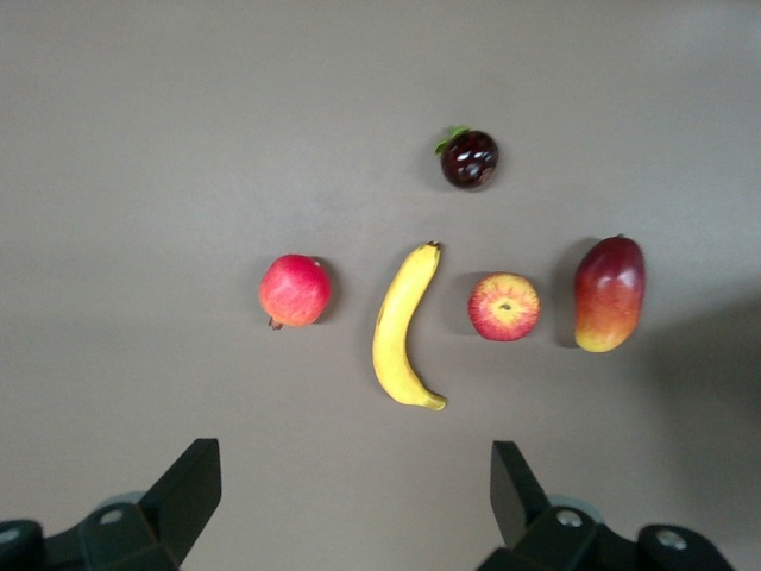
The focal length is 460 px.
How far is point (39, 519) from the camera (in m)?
0.625
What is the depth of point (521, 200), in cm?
50.9
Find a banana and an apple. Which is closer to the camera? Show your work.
Banana: pixel (397, 377), depth ≈ 51.4 cm
Apple: pixel (503, 303), depth ≈ 46.2 cm
Depths: 46.2 < 51.4
Closer to the camera: apple
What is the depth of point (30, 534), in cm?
9.7
